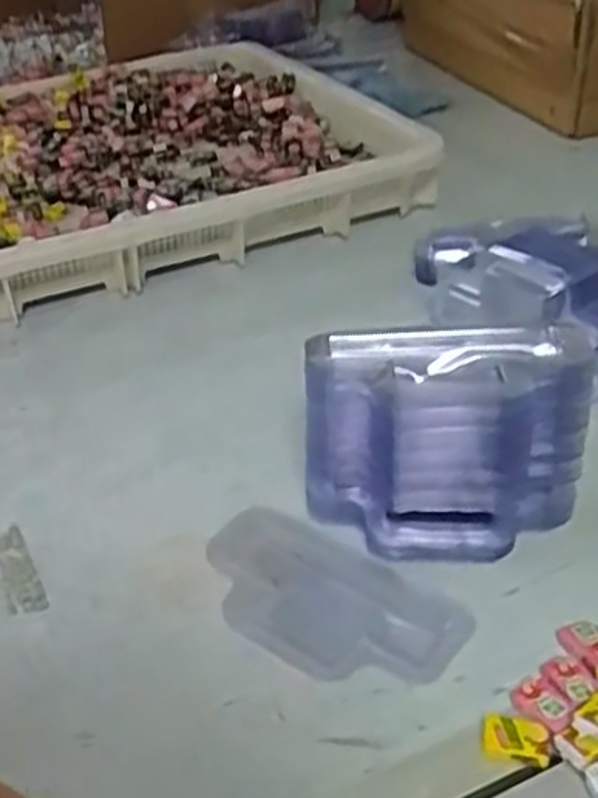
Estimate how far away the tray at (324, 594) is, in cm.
46.4
